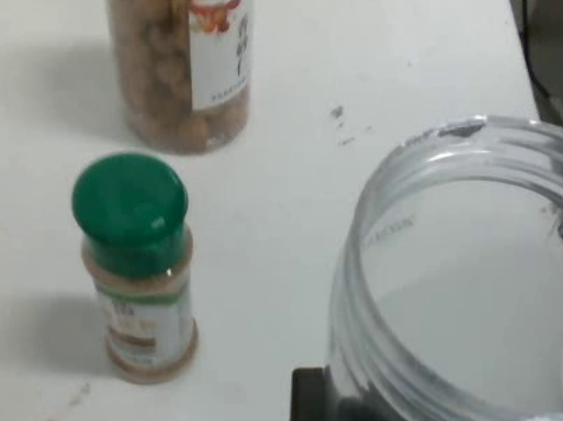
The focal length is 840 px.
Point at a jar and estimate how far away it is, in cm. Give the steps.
Position in the image: (181, 31)
Endpoints: (118, 66), (249, 66)
Span in the image = 249 - 118 = 131 px
Real span ≈ 5.8 cm
Depth = focal length * real span / span in the image = 840 * 5.8 / 131 = 37.2 cm
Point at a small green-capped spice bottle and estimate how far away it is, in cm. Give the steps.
Position in the image: (128, 199)
Endpoints: (90, 274), (189, 262)
Span in the image = sqrt((189 - 90)^2 + (274 - 262)^2) = 100 px
Real span ≈ 3.3 cm
Depth = focal length * real span / span in the image = 840 * 3.3 / 100 = 27.7 cm
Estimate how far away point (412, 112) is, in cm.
43.7
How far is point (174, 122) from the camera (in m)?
0.39
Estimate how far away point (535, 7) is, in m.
1.30
